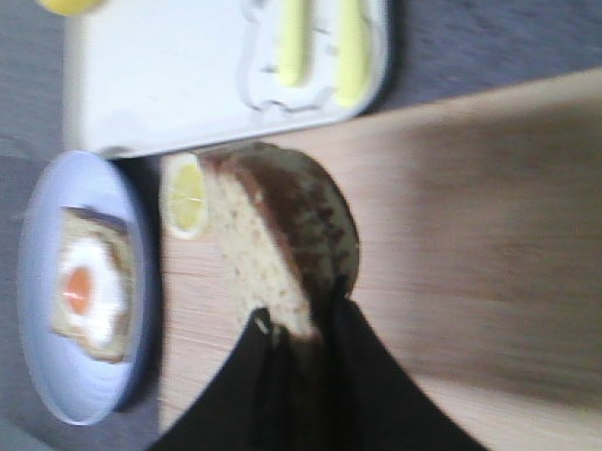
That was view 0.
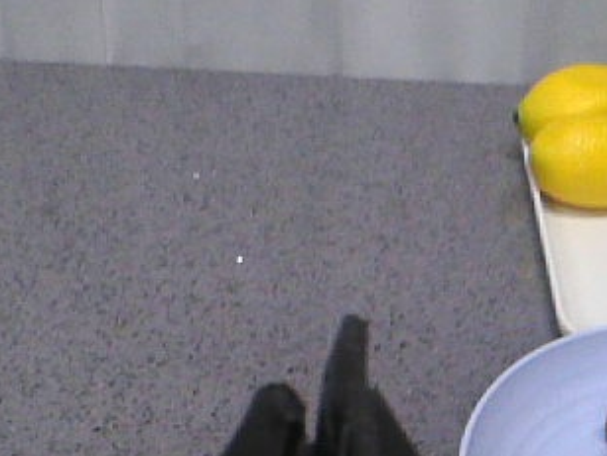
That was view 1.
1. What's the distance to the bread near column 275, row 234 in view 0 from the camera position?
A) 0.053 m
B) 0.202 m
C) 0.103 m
C
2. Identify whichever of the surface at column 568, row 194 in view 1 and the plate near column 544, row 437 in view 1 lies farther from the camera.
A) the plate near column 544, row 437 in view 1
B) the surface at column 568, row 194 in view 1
B
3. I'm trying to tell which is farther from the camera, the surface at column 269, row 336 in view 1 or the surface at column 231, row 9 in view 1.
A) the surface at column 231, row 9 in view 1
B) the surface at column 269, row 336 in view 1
A
